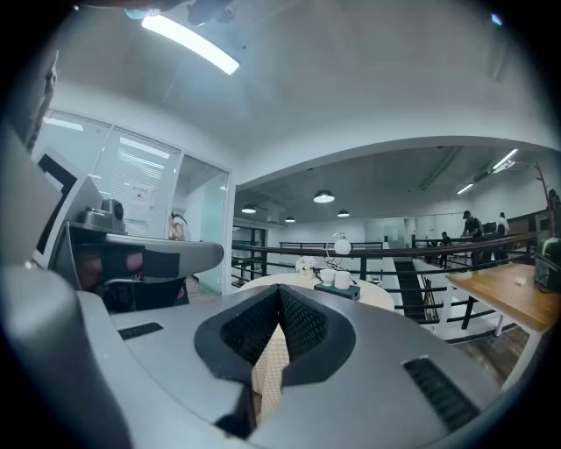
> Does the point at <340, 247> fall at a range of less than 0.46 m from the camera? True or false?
False
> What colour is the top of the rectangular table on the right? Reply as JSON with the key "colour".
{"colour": "brown"}
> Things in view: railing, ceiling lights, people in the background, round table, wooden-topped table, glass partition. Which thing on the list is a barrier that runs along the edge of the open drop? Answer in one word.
Railing
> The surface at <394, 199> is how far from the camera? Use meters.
Along the camera's viewing axis, the surface at <394, 199> is 4.37 m out.
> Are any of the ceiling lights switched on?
Yes, several are lit.
